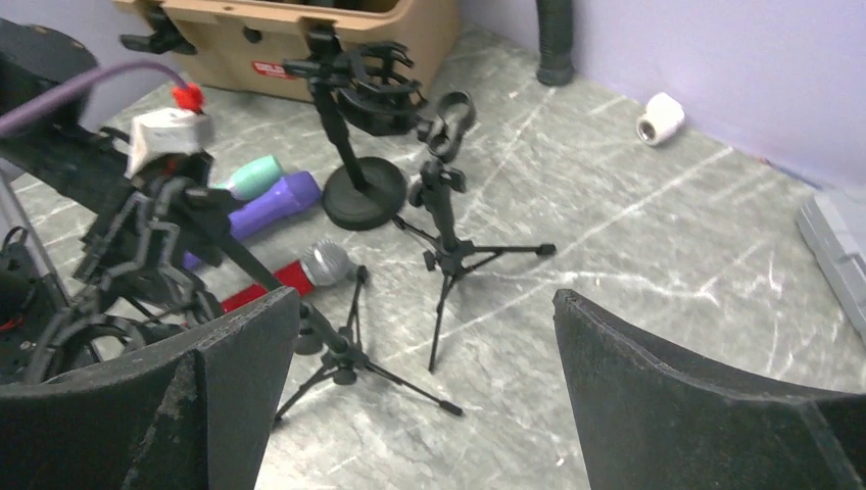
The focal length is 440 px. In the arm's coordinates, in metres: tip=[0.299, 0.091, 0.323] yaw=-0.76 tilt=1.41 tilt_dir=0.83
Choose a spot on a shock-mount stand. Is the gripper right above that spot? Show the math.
Shock-mount stand: pixel (443, 179)
Where the gripper would land: (476, 434)
Error right in the picture ~ -0.009 m
Error up in the picture ~ 0.154 m
Picture right, in the arm's axes = (cos(yaw), sin(yaw)) = (cos(-0.76), sin(-0.76)) = (0.725, -0.689)
Picture up, in the arm's axes = (-sin(yaw), cos(yaw)) = (0.689, 0.725)
Move = error right * picture right + error up * picture up = -0.009 * (0.725, -0.689) + 0.154 * (0.689, 0.725) = (0.100, 0.118) m
New position = tip + move = (0.299, 0.091) + (0.100, 0.118) = (0.399, 0.209) m
Distance to move = sqrt(0.100**2 + 0.118**2) = 0.155 m
Lined up (within 0.02 m)? 0.155 >= 0.02, so no
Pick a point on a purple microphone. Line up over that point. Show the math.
Purple microphone: pixel (293, 194)
Where the gripper would land: (476, 434)
Error right in the picture ~ -0.213 m
Error up in the picture ~ 0.271 m
Picture right, in the arm's axes = (cos(yaw), sin(yaw)) = (cos(-0.76), sin(-0.76)) = (0.725, -0.689)
Picture up, in the arm's axes = (-sin(yaw), cos(yaw)) = (0.689, 0.725)
Move = error right * picture right + error up * picture up = -0.213 * (0.725, -0.689) + 0.271 * (0.689, 0.725) = (0.032, 0.343) m
New position = tip + move = (0.299, 0.091) + (0.032, 0.343) = (0.331, 0.434) m
Distance to move = sqrt(0.032**2 + 0.343**2) = 0.344 m
Lined up already (within 0.02 m)? 0.344 >= 0.02, so no
